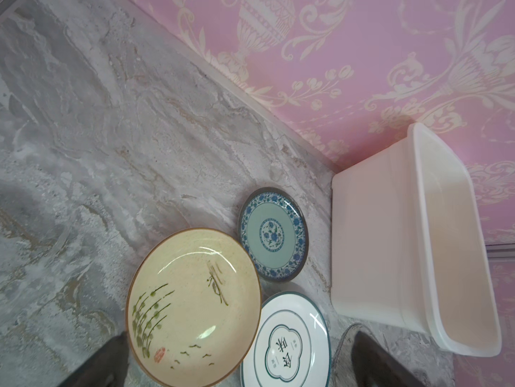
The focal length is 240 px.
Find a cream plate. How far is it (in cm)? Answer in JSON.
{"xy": [194, 300], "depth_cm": 32.2}
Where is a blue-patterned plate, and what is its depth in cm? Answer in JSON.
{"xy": [272, 224], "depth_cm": 42.0}
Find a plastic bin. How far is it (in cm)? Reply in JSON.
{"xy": [412, 279], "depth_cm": 33.7}
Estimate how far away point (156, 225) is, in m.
0.321
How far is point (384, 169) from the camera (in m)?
0.429
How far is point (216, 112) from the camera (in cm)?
41.2
